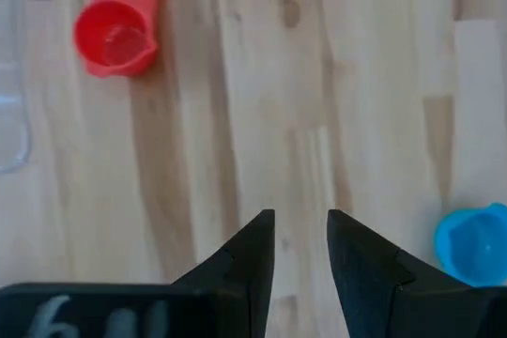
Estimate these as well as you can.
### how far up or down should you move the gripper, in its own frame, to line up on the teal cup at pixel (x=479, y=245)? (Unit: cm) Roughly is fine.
down 10

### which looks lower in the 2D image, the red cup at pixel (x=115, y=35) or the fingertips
the fingertips

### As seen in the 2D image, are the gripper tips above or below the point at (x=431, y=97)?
below

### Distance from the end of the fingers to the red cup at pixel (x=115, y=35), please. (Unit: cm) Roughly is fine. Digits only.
25

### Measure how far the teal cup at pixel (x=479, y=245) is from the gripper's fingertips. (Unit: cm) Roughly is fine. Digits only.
23

